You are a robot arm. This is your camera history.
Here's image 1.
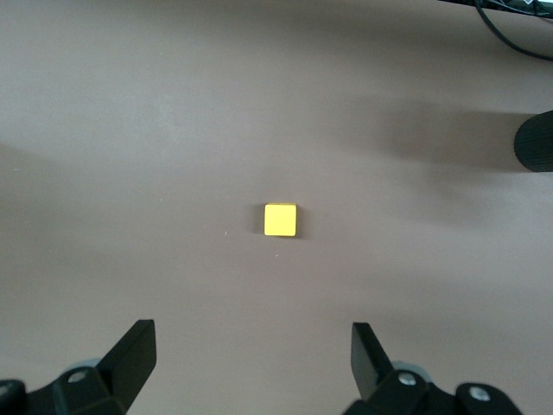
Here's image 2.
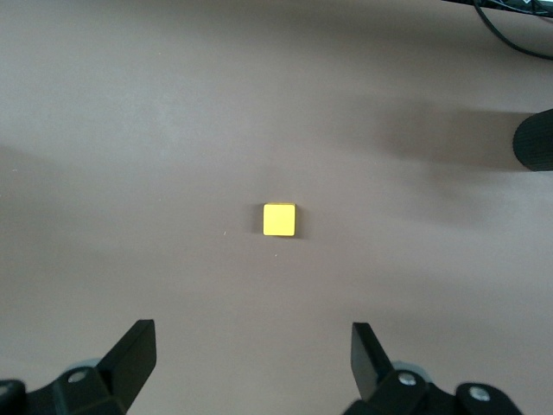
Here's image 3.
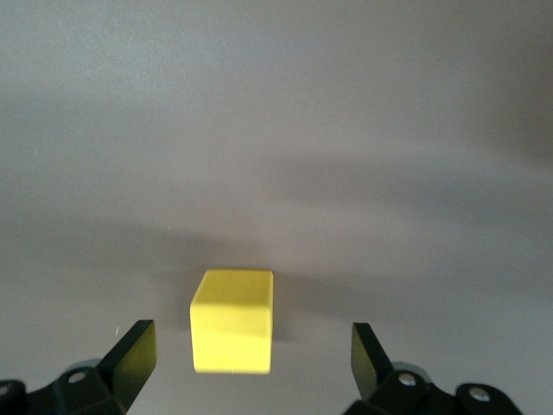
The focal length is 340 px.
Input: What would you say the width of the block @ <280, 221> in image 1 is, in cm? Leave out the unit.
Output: 4.9
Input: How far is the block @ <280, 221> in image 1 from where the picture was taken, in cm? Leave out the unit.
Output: 53.4
